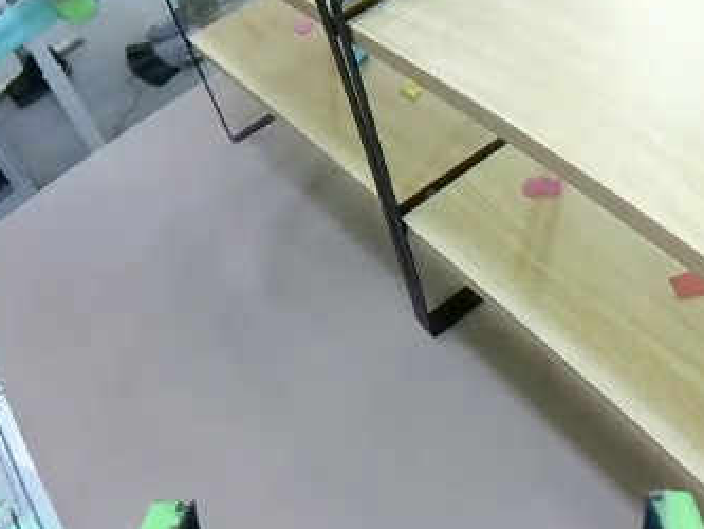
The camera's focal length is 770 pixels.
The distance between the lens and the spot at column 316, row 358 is 0.72 m.
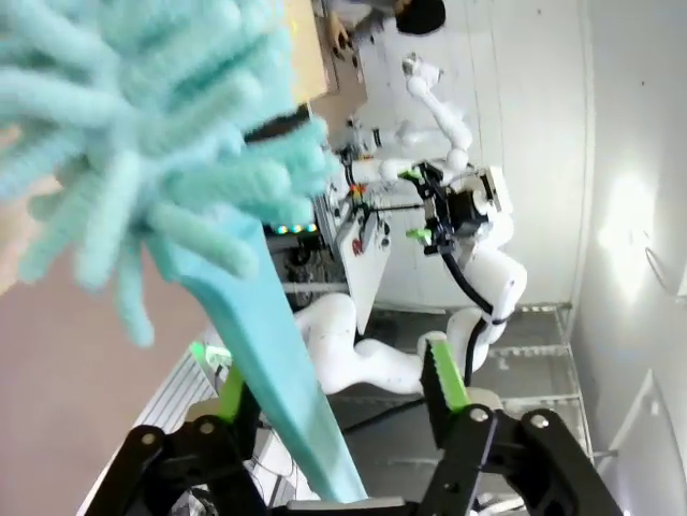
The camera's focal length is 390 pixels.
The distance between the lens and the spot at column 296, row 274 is 3.11 m.
